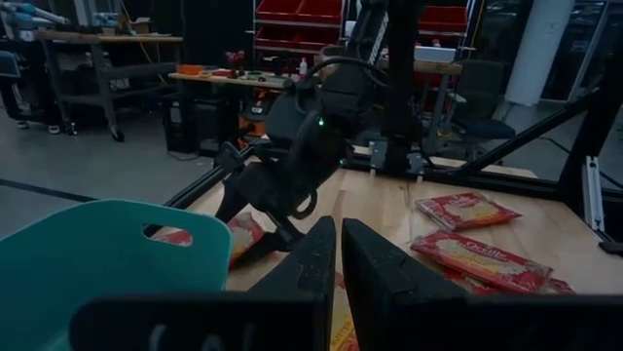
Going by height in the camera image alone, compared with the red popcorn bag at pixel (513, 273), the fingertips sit higher.
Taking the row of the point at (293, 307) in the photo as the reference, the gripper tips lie above it.
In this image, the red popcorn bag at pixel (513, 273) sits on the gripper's right.
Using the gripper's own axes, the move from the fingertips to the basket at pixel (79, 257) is 25.3 centimetres left, 13.2 centimetres down and 17.7 centimetres forward.
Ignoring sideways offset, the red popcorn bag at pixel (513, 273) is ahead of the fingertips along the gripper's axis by 25.2 centimetres.
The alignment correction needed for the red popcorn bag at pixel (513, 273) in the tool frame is 25.5 centimetres right and 20.6 centimetres down.
